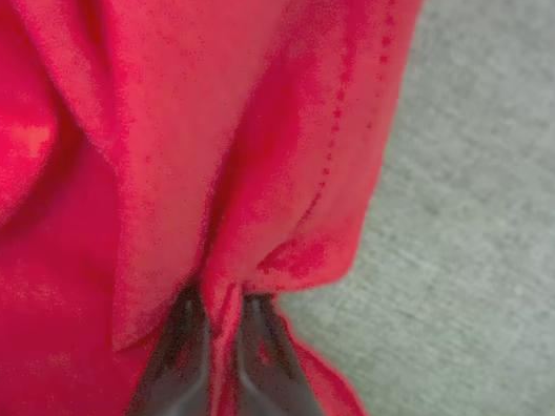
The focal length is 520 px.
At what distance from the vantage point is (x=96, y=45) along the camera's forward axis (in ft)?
0.270

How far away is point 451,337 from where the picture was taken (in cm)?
10.1

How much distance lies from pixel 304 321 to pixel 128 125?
0.153 feet

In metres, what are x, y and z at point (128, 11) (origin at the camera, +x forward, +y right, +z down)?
(0.078, -0.022, -0.029)

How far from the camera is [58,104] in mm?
86

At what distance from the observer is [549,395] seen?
11.0 cm

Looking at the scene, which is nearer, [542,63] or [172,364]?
[172,364]

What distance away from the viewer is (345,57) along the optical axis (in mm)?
89

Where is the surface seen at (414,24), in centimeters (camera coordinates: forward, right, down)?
(9.1, 2.2, -3.0)

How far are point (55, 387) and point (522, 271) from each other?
9.4 cm

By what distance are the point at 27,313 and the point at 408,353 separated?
0.073 meters

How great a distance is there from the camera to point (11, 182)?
8.3 centimetres

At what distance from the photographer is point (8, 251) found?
0.088 m

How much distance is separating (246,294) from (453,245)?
3.9 cm

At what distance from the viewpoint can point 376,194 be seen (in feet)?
0.306

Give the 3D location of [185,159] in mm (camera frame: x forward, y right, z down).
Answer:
(84, -15, -8)

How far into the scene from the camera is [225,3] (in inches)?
3.17

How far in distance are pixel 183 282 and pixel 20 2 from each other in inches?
2.05
